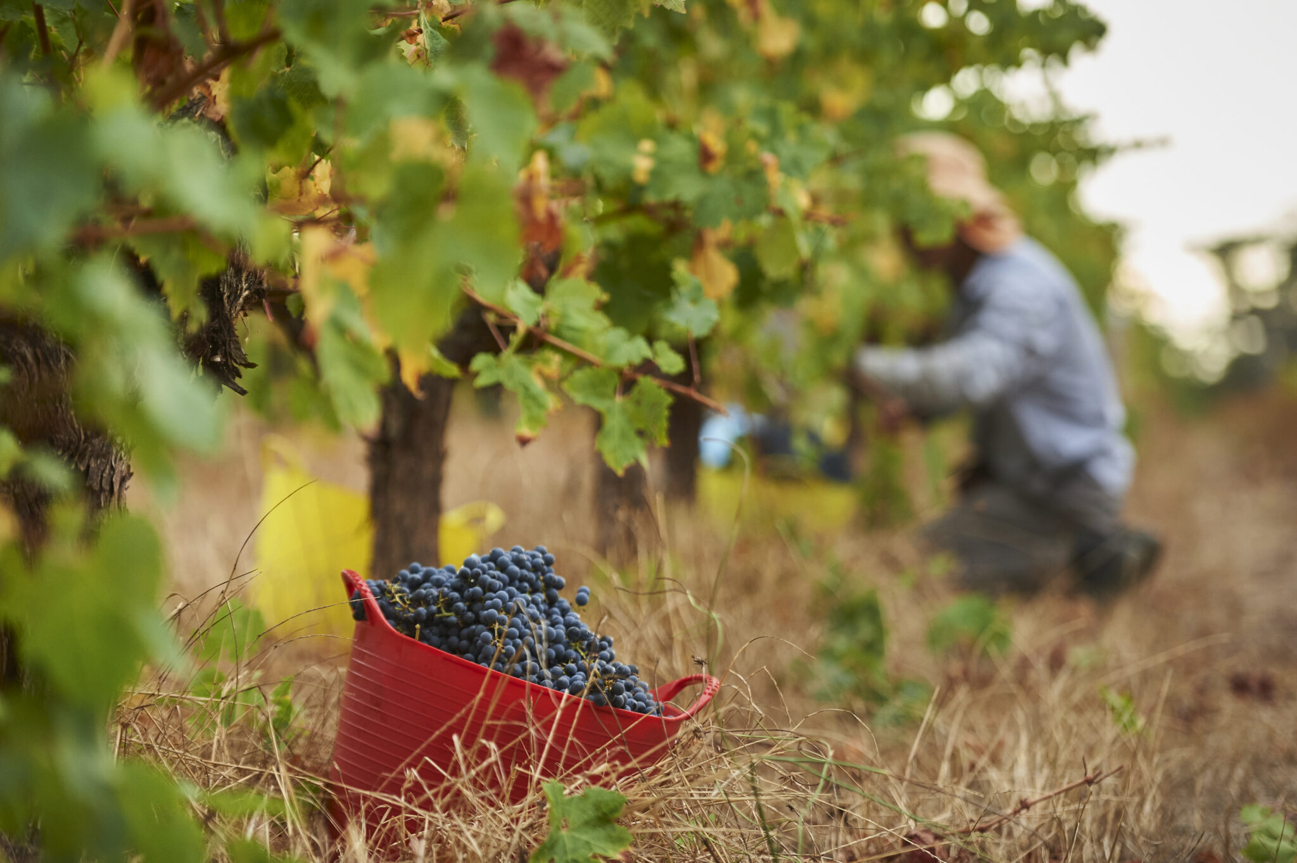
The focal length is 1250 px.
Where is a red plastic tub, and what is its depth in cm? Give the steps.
Location: (472, 723)
Opposite edges: (340, 718), (674, 734)
Apparent size = √((674 - 340)² + (734 - 718)²) = 334 px
True size ≈ 39.0 cm
Depth = focal length × true size / apparent size = 1250 × 39.0 / 334 = 146.0 cm
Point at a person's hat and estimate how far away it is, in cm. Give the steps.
Location: (965, 187)
Opposite edges: (921, 132), (1009, 245)
Apparent size = √((1009 - 921)² + (245 - 132)²) = 143 px
True size ≈ 35.3 cm
Depth = focal length × true size / apparent size = 1250 × 35.3 / 143 = 308.6 cm
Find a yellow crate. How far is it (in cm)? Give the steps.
Location: (331, 542)
Opposite edges: (256, 552), (502, 521)
Apparent size = √((502 - 256)² + (552 - 521)²) = 248 px
True size ≈ 43.0 cm
Depth = focal length × true size / apparent size = 1250 × 43.0 / 248 = 216.7 cm
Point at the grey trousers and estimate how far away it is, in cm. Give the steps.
Location: (1024, 532)
Opposite edges: (931, 547), (1116, 518)
Apparent size = √((1116 - 931)² + (547 - 518)²) = 187 px
True size ≈ 46.8 cm
Depth = focal length × true size / apparent size = 1250 × 46.8 / 187 = 312.8 cm
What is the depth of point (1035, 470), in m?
3.199
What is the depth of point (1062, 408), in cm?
315.7
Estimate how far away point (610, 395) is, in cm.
161.2
